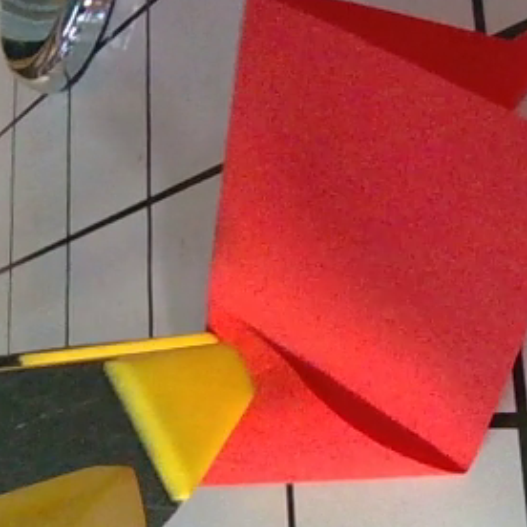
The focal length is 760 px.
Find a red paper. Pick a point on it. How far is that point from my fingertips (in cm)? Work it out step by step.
Where the fingertips would meet: pixel (377, 502), depth ~ 9.3 cm
Red paper: pixel (396, 207), depth ~ 18.7 cm
Forward = object depth - fingertip depth = 18.7 - 9.3 = 9.4 cm
Right of the fingertips ~ 0.7 cm
Down from the fingertips ~ -3.9 cm
Total distance = sqrt(forward**2 + right**2 + down**2) = sqrt(9.4**2 + 0.7**2 + (-3.9)**2) = 10.2 cm
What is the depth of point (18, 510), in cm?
7.7
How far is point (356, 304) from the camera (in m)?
0.20
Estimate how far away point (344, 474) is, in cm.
22.3
